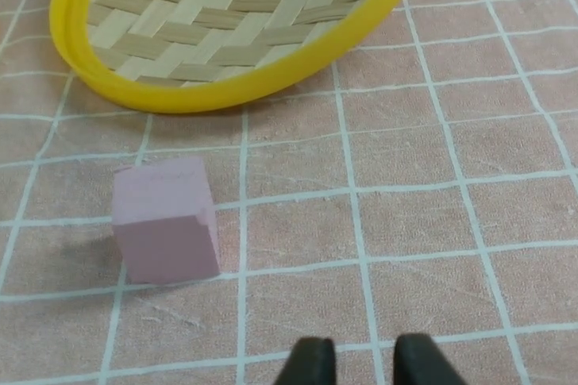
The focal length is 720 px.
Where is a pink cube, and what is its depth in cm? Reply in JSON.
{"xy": [163, 203], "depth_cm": 26.5}
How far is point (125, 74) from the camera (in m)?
0.385
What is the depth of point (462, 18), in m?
0.418
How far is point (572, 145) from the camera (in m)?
0.327
